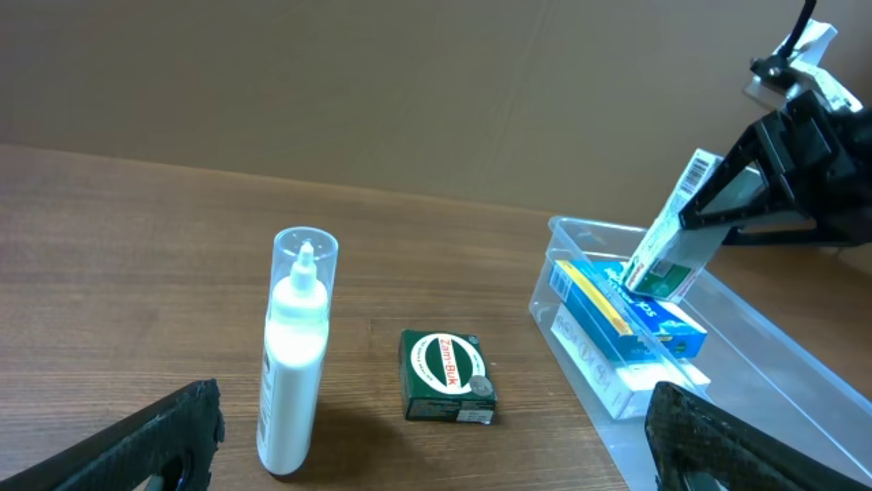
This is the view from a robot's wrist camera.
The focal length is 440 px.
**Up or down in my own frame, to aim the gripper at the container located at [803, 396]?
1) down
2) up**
1

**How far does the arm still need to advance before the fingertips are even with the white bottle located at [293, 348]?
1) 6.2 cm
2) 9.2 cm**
2

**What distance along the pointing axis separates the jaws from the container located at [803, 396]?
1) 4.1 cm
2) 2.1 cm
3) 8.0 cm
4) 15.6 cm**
4

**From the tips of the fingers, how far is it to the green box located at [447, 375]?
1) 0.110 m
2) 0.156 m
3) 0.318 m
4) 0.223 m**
4

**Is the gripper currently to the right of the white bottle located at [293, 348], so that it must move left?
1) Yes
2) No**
1

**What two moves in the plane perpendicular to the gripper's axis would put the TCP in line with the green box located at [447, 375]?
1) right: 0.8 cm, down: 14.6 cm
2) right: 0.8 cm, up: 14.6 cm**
1

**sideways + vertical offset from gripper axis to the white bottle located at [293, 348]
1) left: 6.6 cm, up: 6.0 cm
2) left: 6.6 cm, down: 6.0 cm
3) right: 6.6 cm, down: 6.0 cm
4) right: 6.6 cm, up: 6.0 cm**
2

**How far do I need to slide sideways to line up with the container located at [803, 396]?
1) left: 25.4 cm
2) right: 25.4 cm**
2

